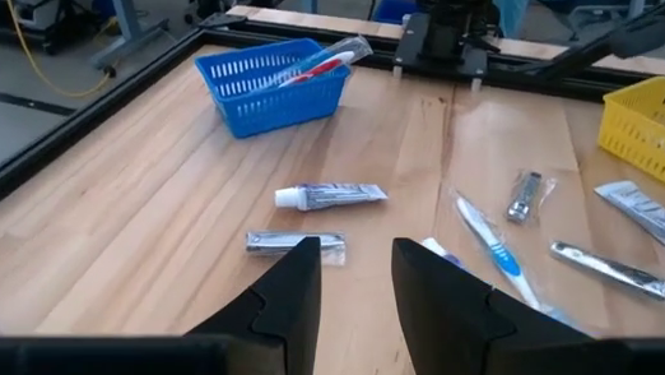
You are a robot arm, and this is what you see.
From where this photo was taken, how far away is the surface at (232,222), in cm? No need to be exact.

About 36cm

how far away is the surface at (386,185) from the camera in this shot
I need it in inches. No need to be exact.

About 16in

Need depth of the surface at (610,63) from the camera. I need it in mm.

About 626mm

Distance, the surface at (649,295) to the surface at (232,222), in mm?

About 334mm

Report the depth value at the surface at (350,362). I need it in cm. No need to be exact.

About 27cm

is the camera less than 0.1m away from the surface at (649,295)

Nope

